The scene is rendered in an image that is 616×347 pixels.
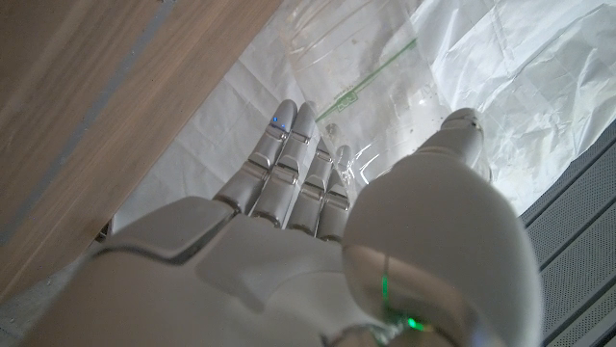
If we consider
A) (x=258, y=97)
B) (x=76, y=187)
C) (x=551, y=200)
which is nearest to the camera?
(x=76, y=187)

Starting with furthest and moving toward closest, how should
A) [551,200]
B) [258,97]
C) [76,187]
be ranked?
[551,200] > [258,97] > [76,187]

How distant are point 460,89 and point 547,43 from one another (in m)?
0.229

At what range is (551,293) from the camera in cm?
96.6

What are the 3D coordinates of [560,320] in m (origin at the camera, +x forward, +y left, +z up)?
(0.909, -1.056, -0.546)

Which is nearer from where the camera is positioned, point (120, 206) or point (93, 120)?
point (93, 120)

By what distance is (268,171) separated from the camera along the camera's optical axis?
0.405ft

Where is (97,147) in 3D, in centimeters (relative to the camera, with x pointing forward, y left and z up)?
(34.9, 34.9, 5.0)

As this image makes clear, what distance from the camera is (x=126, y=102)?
33.2 centimetres

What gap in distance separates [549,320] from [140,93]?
5.211 feet

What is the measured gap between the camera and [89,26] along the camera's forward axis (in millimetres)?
217

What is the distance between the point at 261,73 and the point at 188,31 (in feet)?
0.688

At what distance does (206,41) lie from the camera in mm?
386

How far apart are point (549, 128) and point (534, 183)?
0.467ft

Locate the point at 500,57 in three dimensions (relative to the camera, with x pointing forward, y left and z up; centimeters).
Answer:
(53.9, -47.4, 28.8)

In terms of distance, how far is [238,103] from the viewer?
1.785 feet

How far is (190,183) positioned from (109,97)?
0.309m

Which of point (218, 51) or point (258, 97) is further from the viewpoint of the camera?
point (258, 97)

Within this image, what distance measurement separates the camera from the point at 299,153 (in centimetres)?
13.1

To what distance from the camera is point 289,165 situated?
0.418 feet

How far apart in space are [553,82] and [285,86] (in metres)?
0.703

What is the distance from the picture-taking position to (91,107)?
28.7 cm

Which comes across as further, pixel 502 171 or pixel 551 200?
pixel 551 200
